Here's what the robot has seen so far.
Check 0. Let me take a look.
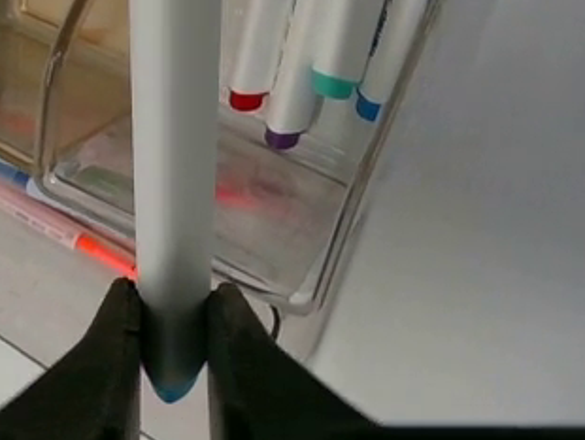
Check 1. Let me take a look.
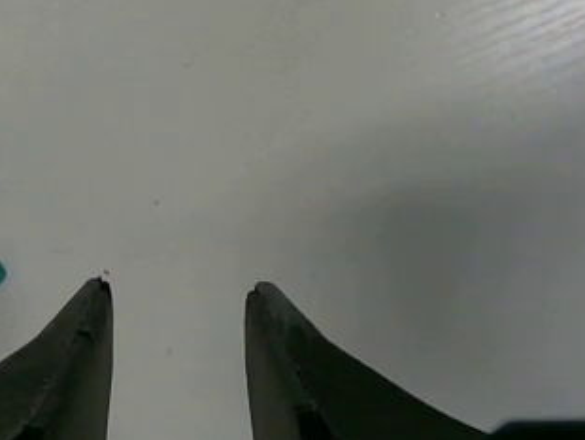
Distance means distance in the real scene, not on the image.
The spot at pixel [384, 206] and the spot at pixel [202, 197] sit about 7.6 cm from each other.
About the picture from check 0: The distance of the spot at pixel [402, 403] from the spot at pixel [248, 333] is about 15.7 cm.
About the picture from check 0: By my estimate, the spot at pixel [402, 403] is 25.7 cm from the camera.
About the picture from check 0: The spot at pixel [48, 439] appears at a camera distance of 7.2 cm.
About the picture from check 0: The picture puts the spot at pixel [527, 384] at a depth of 23.3 cm.
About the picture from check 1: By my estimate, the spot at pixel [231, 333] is 31.7 cm from the camera.
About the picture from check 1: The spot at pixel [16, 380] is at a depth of 9.0 cm.
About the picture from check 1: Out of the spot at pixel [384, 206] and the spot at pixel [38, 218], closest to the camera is the spot at pixel [384, 206].
